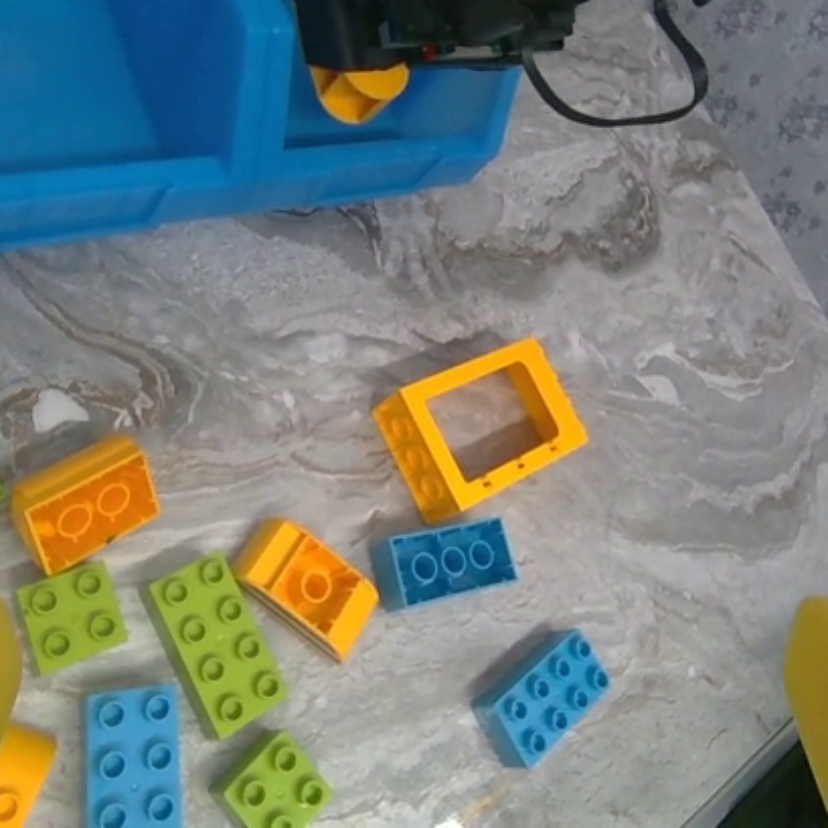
<question>Suppose someone pokes the blue brick seen at (551, 691) so it slides right in the picture; does it go toward the centre or away from the centre of the frame?
A. away from the centre
B. toward the centre</question>
<answer>A</answer>
<question>With y pointing up, when moving the mouse from the orange brick seen at (92, 499) to the blue brick seen at (551, 691), is the vertical offset negative or positive?
A. negative
B. positive</question>
<answer>A</answer>
<question>The blue brick seen at (551, 691) would linger in the frame longest under a pan in which direction, left or right?
A. right
B. left</question>
<answer>A</answer>
<question>If you faced the camera, which of your ears, right or left, would be farther from the orange brick seen at (92, 499)?
A. right
B. left</question>
<answer>B</answer>
<question>Which is nearer to bumping into the top border of the picture: the orange brick seen at (92, 499) or the blue brick seen at (551, 691)?
A. the orange brick
B. the blue brick</question>
<answer>A</answer>
